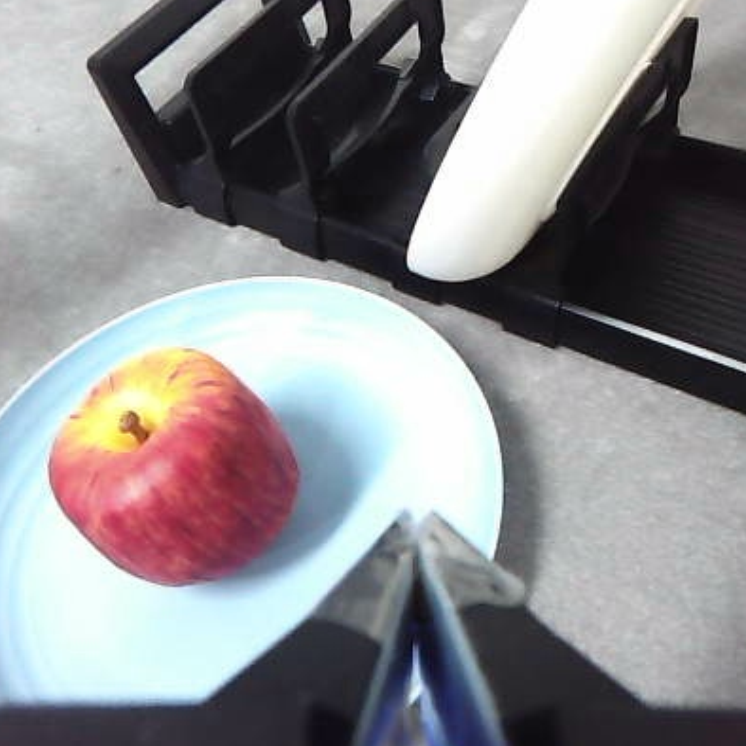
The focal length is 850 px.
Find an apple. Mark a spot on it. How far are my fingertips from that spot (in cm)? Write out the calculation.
Where the fingertips would meet: at (417, 538), depth ~ 13.4 cm
Apple: at (173, 464), depth ~ 24.4 cm
Forward = object depth - fingertip depth = 24.4 - 13.4 = 11.0 cm
Right of the fingertips ~ -7.0 cm
Down from the fingertips ~ 0.0 cm
Total distance = sqrt(forward**2 + right**2 + down**2) = sqrt(11.0**2 + (-7.0)**2 + 0.0**2) = 13.0 cm
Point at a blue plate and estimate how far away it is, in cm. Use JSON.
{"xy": [368, 396], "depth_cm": 32.9}
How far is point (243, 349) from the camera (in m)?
0.36
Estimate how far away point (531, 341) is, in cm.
33.8
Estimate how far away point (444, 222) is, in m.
0.24
